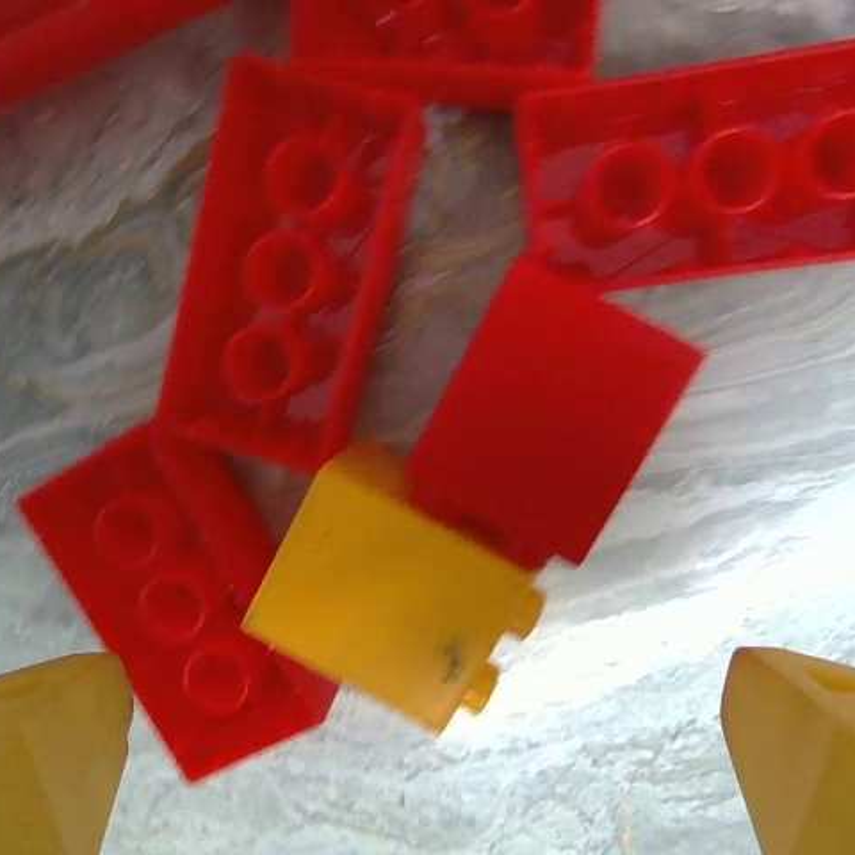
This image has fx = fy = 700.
To line the gripper up with the red lego at (809, 155), it needs to move 0.06m to the right.
In end-effector coordinates, the vertical delta from the gripper's pointing axis to the red lego at (809, 155) is 0.06m up.
